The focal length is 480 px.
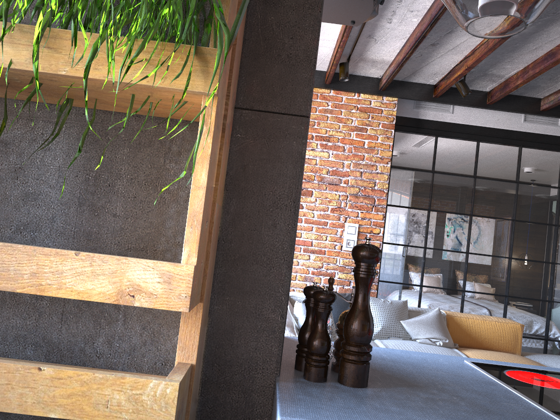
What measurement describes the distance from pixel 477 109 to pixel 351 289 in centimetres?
218

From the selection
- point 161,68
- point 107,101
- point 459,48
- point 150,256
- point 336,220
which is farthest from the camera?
point 336,220

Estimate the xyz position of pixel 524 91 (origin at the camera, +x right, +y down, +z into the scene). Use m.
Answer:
(2.25, -1.13, 4.48)

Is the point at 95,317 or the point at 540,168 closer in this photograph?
the point at 95,317

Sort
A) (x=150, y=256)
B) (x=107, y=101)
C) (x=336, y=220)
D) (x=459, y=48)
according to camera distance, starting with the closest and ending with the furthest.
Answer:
(x=107, y=101) → (x=150, y=256) → (x=459, y=48) → (x=336, y=220)

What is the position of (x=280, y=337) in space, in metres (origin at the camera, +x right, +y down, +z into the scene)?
(0.00, 0.24, 0.92)

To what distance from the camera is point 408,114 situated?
4795mm

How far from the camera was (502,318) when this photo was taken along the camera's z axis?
169 inches

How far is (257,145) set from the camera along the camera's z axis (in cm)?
94

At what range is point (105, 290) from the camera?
2.33 ft

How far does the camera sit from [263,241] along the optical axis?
93 cm

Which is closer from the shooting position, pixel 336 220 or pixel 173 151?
pixel 173 151

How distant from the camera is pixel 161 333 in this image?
36.1 inches

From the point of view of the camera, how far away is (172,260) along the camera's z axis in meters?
0.92

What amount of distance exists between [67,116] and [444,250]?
4.40 meters

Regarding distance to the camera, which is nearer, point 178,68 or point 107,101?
point 178,68

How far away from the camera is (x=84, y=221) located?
924 millimetres

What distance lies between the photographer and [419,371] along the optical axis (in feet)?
3.58

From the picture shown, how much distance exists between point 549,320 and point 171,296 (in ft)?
16.4

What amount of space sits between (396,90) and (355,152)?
0.70 m

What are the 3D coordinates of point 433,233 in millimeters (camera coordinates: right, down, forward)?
(1509, 203, 4771)

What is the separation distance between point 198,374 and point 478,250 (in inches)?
174

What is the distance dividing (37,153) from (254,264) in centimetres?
47
